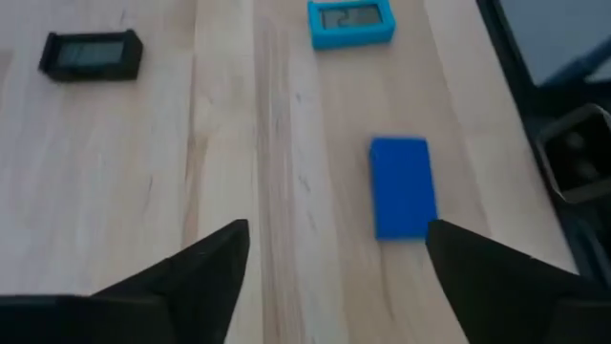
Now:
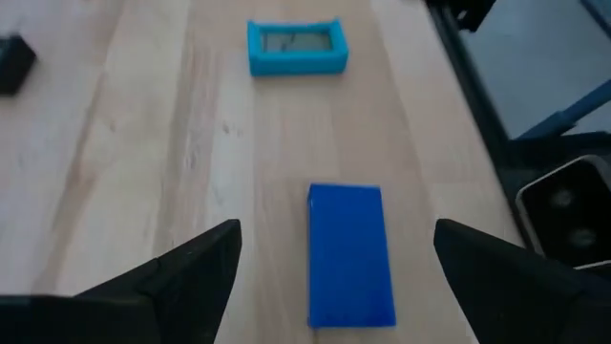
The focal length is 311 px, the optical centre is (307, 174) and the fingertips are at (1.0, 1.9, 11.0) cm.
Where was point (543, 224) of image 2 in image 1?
[557, 160]
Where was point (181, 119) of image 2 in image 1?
[263, 92]
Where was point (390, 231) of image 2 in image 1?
[435, 173]
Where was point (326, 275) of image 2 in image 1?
[387, 203]
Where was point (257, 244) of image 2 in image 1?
[332, 182]
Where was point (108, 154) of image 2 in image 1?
[213, 122]
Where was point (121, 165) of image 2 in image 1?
[224, 131]
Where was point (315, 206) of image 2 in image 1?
[376, 157]
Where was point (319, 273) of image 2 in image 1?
[382, 202]
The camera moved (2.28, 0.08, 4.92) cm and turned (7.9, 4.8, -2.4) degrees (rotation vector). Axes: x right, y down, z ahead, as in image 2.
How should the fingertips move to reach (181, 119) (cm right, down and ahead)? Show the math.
In image 1: (263, 92)
Lens distortion: small
With the camera's turn undone = (263, 92) rotated by (-7.9, -4.8, 2.4) degrees = (240, 133)
Disparity in x = 240 - 181 = 59 px
Pixels from centre = 240 - 307 = -67 px
Depth = (focal length * move right - pixels from centre * move ahead) / disparity = (311 * 2.28 - (-67) * 4.92) / 59 = (709.08 - (-329.64)) / 59 = 1038.72 / 59 = 17.6 cm
Right of the camera = (x - centre x) * depth / focal length = (181 - 307) * 17.6 / 311 = -7.1 cm
Down from the camera = (y - centre y) * depth / focal length = (119 - 174) * 17.6 / 311 = -3.1 cm
Offset = (right, down, depth) - fingertips = (-7.1, -3.1, 17.6) - (1.0, 1.9, 11.0) = (-8.1, -5.0, 6.6) cm
Would the fingertips close on that exact spot? no
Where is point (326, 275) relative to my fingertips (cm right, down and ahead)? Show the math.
In image 1: (387, 203)
Lens distortion: small
With the camera's turn undone = (387, 203) rotated by (-7.9, -4.8, 2.4) degrees = (359, 249)
Disparity in x = 359 - 326 = 33 px
Pixels from centre = 359 - 307 = 52 px
Depth = (focal length * move right - pixels from centre * move ahead) / disparity = (311 * 2.28 - 52 * 4.92) / 33 = (709.08 - 255.84) / 33 = 453.24 / 33 = 13.7 cm
Right of the camera = (x - centre x) * depth / focal length = (326 - 307) * 13.7 / 311 = 0.8 cm
Down from the camera = (y - centre y) * depth / focal length = (275 - 174) * 13.7 / 311 = 4.4 cm
Offset = (right, down, depth) - fingertips = (0.8, 4.4, 13.7) - (1.0, 1.9, 11.0) = (-0.2, 2.5, 2.7) cm
Would the fingertips close on that exact spot? no
